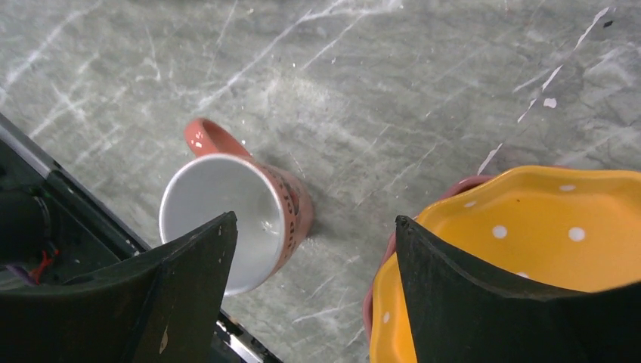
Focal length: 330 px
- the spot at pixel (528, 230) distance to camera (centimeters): 18
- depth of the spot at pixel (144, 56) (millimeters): 269
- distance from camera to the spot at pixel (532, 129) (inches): 8
